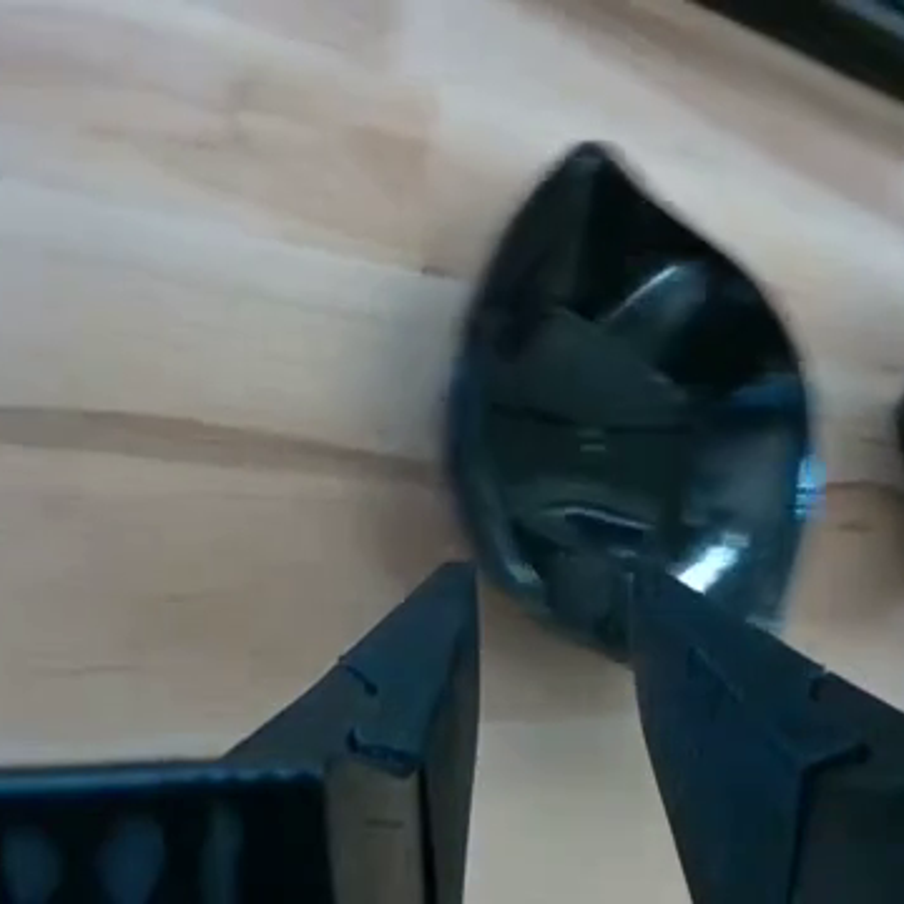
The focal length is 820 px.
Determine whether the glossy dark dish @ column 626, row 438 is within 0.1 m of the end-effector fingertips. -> yes
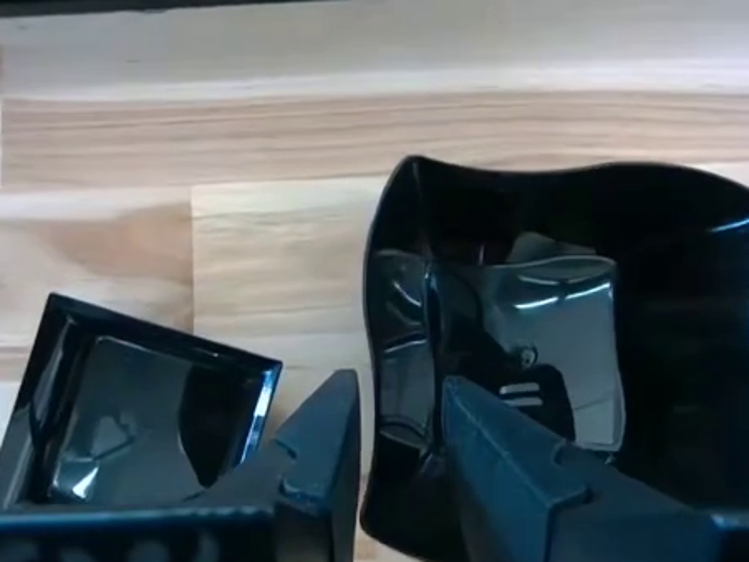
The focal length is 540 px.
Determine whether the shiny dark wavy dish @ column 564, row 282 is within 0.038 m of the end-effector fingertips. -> no
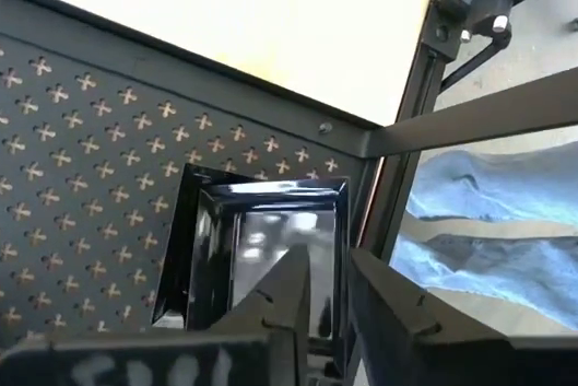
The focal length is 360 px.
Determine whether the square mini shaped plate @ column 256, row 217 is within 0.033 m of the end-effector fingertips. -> no
